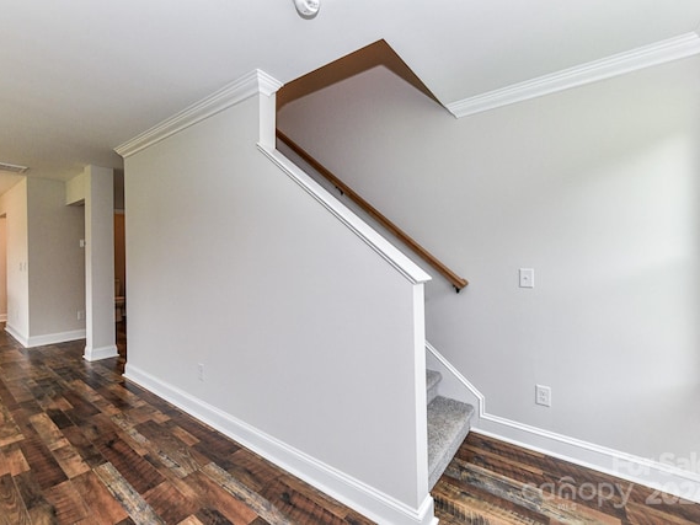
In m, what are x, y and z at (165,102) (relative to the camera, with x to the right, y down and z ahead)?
(-1.34, -1.15, 2.41)

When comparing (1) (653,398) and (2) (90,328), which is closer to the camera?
(1) (653,398)

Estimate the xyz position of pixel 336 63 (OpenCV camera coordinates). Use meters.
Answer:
(-0.11, -1.58, 2.67)

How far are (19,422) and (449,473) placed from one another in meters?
3.05

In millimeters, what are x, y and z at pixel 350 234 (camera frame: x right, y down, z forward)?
(-3, -142, 1681)

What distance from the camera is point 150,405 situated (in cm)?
274

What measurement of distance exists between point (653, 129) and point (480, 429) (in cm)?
205

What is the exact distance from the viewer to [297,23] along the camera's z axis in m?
1.63

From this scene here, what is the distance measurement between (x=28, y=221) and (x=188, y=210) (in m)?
3.63

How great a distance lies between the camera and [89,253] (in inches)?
154

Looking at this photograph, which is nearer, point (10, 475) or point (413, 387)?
point (413, 387)

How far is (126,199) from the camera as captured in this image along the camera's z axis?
333 cm

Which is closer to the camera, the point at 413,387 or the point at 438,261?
the point at 413,387

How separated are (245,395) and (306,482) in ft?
2.23

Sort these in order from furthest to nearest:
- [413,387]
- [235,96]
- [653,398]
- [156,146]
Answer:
[156,146] > [235,96] > [653,398] > [413,387]

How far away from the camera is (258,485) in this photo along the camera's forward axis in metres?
1.81

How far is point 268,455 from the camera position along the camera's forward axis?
205cm

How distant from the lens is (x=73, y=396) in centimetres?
289

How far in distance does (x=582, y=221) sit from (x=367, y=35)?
1590mm

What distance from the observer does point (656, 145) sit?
1.79 metres

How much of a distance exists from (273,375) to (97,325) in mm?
3157

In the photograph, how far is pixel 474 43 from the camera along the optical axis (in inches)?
69.0

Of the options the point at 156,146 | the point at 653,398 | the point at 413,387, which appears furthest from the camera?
the point at 156,146
